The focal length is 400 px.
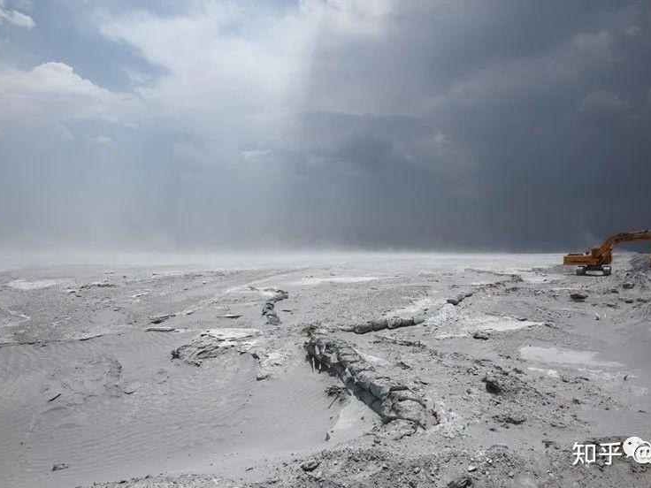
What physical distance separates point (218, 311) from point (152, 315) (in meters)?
2.84

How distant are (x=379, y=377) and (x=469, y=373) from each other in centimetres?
243

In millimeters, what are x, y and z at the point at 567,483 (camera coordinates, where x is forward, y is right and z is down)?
(5191, 3162, 3132)

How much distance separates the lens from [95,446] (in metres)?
8.38

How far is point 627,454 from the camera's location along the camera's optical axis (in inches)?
229

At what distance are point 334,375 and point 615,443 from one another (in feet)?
18.1

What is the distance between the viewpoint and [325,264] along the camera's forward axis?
135ft

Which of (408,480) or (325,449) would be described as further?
(325,449)

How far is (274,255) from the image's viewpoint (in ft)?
219

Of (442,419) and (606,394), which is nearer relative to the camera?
(442,419)

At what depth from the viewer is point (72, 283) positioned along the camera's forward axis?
26.6 m

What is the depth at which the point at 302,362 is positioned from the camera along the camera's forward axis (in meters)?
10.8

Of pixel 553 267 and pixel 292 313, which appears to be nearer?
pixel 292 313

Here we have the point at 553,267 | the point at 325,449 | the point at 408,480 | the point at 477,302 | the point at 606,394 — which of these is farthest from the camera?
the point at 553,267

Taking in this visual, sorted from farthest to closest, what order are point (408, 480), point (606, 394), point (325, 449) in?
point (606, 394), point (325, 449), point (408, 480)

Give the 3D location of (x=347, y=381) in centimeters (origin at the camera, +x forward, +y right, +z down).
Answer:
(882, 48, 303)

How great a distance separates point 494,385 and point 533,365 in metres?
3.37

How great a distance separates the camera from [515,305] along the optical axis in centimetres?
1692

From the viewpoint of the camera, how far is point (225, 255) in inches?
2640

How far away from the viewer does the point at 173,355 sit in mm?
12441

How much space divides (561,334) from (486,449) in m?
9.69

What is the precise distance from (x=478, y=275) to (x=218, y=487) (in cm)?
2699

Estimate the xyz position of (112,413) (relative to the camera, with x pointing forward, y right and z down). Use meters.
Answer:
(9.63, -5.02, 4.02)
